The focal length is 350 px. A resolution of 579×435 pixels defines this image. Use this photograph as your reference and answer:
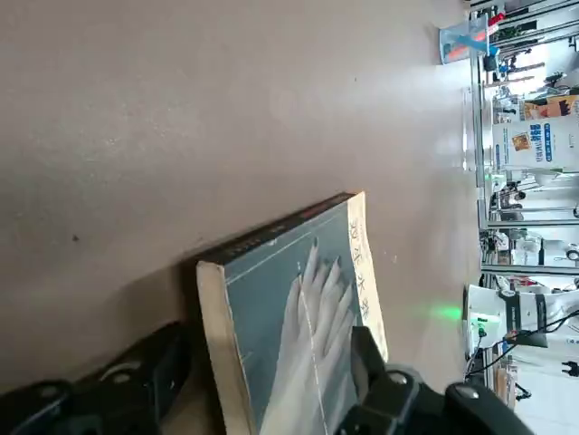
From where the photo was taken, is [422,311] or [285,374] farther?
[422,311]

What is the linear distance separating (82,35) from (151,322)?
0.110 m

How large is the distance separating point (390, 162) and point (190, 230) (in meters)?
0.335

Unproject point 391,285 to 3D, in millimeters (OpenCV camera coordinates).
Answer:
(123, 78, 430)

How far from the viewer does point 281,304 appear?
0.567 feet

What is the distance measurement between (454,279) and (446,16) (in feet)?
2.299

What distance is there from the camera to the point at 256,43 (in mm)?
208

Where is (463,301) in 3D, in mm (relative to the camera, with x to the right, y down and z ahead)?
(537, 245, 1086)

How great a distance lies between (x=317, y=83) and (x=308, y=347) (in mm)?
196

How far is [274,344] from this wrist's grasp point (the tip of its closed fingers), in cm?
0.9

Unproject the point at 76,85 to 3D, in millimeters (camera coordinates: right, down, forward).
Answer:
(-74, -47, 120)

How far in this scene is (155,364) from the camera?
0.111 metres

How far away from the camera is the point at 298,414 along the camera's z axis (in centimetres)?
17.9

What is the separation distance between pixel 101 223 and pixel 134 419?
73mm

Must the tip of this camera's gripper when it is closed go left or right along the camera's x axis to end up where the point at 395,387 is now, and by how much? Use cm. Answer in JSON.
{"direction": "right", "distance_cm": 3.7}

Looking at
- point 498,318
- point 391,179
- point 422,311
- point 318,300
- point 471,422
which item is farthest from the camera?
point 498,318

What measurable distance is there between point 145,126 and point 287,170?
0.356 feet

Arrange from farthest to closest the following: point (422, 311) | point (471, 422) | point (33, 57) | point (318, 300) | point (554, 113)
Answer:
point (554, 113)
point (422, 311)
point (318, 300)
point (33, 57)
point (471, 422)

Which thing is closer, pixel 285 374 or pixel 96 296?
pixel 96 296

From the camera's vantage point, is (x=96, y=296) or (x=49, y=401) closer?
(x=49, y=401)

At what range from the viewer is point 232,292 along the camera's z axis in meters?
0.137

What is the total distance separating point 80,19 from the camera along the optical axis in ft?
0.399

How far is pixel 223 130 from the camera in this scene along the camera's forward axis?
182 mm

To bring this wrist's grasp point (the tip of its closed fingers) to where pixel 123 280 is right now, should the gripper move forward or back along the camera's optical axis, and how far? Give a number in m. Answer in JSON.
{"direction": "back", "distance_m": 0.023}

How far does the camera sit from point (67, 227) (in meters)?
0.116

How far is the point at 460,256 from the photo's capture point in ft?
3.359

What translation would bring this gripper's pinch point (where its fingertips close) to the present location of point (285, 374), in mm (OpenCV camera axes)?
(5, 23, 14)
